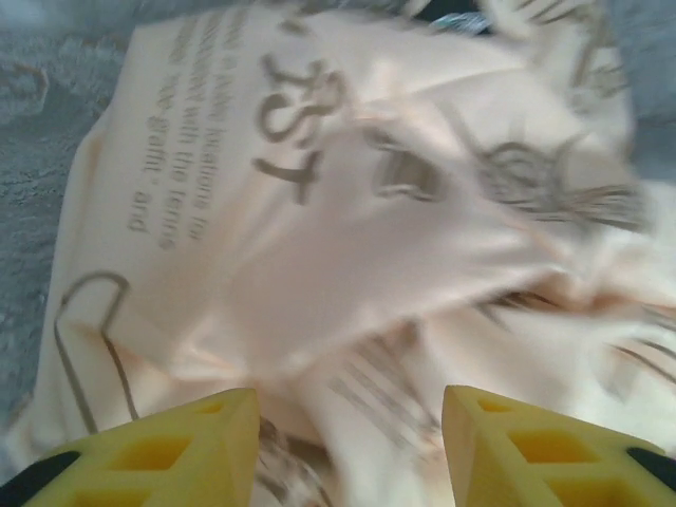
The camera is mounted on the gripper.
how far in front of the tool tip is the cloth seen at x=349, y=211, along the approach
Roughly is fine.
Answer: roughly 5 centimetres
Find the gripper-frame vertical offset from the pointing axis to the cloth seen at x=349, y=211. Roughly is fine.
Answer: 3 centimetres up
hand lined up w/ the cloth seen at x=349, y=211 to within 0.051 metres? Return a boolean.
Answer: true
